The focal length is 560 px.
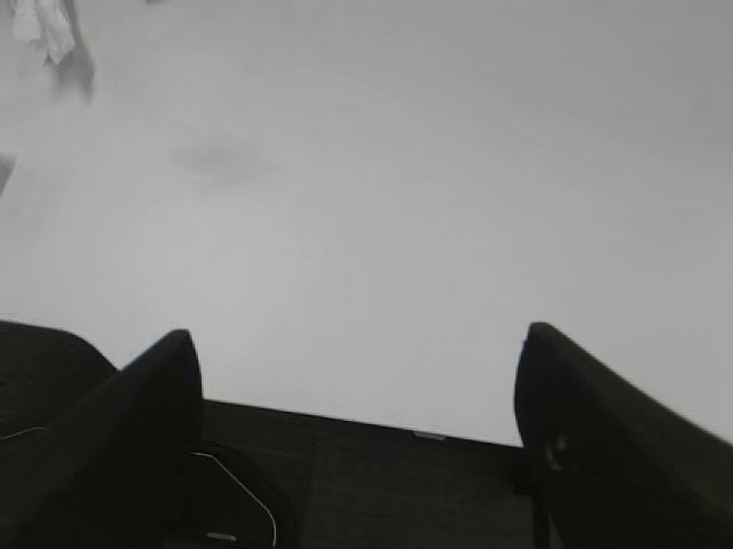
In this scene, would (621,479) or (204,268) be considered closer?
(621,479)

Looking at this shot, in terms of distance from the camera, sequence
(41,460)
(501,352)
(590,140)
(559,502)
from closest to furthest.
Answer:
1. (41,460)
2. (559,502)
3. (501,352)
4. (590,140)

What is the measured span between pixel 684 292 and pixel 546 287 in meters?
0.082

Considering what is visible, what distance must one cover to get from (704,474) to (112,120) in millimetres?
348

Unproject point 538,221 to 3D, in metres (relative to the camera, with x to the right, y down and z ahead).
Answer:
(0.102, -0.020, 0.338)

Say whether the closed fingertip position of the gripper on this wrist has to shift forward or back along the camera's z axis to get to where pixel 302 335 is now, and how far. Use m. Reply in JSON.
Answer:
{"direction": "forward", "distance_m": 0.186}

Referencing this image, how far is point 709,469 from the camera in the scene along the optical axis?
69 millimetres

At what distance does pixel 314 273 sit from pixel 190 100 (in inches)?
5.27

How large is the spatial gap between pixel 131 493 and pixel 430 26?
35.1cm

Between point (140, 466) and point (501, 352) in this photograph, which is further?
point (501, 352)

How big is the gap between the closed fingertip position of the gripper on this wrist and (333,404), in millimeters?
184

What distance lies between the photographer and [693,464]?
7.0cm

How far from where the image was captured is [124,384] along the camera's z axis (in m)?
0.094

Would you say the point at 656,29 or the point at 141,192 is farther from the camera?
the point at 656,29

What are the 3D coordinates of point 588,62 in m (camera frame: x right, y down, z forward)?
(0.145, -0.127, 0.375)

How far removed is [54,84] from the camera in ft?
1.118

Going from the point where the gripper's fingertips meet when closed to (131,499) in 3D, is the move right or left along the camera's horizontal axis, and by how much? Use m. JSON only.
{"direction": "left", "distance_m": 0.036}

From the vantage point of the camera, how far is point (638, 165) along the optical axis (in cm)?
35.4

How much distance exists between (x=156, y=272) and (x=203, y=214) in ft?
0.137

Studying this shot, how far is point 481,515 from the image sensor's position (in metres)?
0.896

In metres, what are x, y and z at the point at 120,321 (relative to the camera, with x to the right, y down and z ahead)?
(-0.133, 0.036, 0.302)

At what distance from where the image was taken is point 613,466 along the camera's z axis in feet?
0.268

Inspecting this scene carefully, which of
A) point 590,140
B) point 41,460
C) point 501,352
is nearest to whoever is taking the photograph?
point 41,460

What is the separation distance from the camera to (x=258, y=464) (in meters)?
0.892

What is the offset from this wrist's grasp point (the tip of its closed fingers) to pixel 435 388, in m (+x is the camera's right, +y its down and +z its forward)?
(0.037, 0.047, 0.182)

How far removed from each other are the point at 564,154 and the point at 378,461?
692 mm

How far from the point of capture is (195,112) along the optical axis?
0.343 meters
